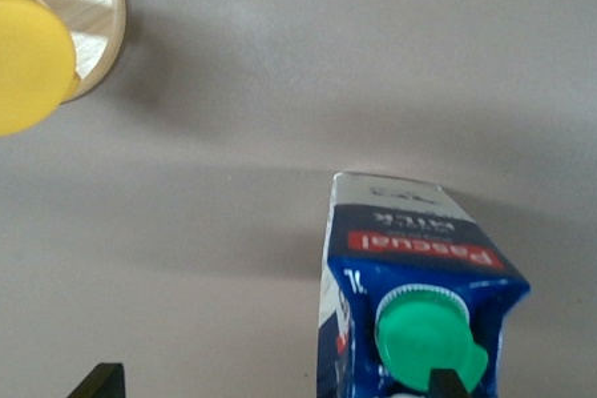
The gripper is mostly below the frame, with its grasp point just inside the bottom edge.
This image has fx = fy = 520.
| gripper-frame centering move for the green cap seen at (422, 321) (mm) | 47 right, 23 up |
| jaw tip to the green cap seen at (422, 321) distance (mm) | 52 |
